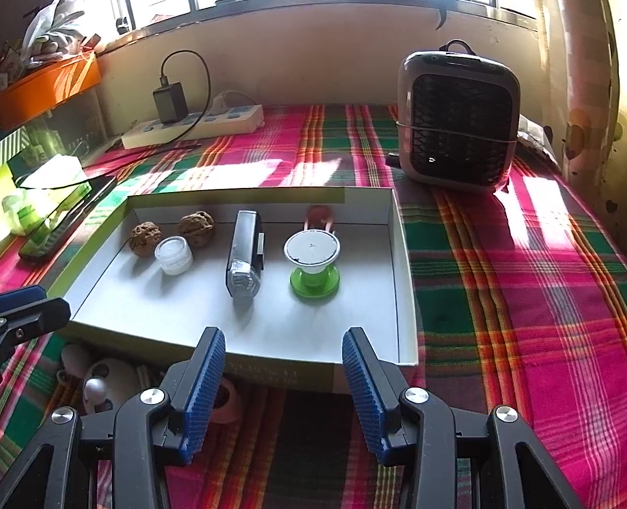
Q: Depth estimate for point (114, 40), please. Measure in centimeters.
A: 45 cm
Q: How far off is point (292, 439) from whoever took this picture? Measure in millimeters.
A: 138 mm
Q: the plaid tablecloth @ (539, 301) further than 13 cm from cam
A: yes
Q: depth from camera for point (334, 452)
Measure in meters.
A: 0.13 m
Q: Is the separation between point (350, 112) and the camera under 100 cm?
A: yes
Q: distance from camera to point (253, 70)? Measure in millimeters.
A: 501 mm
